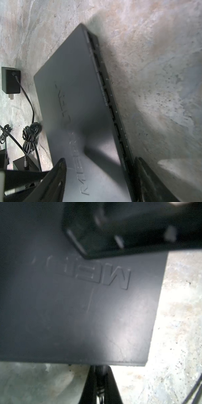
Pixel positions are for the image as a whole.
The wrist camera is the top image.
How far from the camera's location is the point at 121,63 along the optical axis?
3.96 inches

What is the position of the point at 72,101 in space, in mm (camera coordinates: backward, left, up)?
(-106, 27, 0)

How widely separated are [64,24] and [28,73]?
0.130 metres

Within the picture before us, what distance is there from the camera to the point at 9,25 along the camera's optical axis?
0.855 ft

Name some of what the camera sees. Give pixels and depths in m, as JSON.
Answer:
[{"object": "dark-grey box", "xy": [73, 96], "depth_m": 0.104}]

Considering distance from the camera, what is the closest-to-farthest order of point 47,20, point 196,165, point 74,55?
point 196,165 → point 74,55 → point 47,20

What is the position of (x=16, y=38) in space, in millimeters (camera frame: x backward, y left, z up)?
(-244, 186, 129)

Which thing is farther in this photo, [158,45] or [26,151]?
[26,151]

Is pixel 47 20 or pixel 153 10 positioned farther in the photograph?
pixel 47 20

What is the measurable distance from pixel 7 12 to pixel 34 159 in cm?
32.5

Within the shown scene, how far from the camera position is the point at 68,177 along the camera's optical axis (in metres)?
0.120

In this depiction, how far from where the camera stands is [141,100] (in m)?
0.093

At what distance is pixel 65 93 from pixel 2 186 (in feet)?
0.241

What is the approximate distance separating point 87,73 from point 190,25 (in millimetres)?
74

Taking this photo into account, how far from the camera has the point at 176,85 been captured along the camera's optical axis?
3.08 inches

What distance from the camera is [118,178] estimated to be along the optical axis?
0.084 m

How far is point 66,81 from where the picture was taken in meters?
0.108

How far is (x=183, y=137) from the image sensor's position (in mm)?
78
